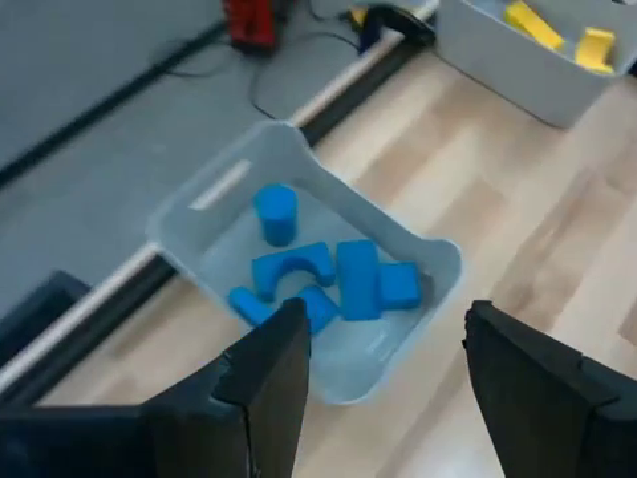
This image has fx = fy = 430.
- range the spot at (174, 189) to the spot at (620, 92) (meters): 1.256
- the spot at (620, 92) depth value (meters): 0.445
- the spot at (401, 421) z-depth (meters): 0.323
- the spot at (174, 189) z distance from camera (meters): 1.421
